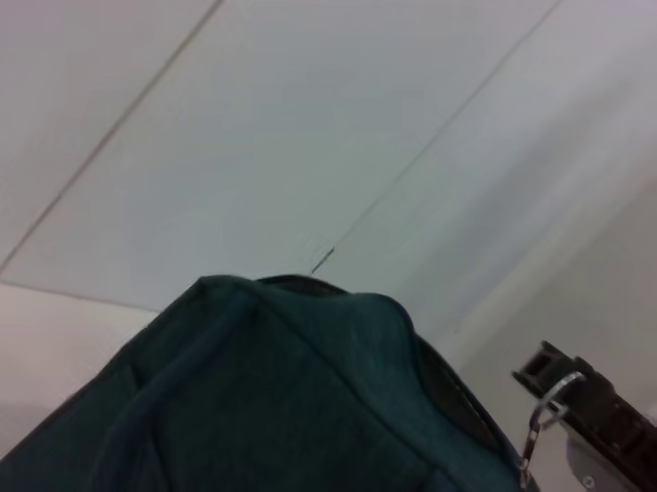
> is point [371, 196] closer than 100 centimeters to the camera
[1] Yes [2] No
[1]
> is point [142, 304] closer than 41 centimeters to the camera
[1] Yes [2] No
[2]
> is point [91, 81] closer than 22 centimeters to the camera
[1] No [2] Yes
[1]
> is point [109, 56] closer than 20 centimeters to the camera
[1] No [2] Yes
[1]
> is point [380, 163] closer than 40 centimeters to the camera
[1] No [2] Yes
[1]
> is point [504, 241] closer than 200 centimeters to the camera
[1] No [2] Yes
[2]
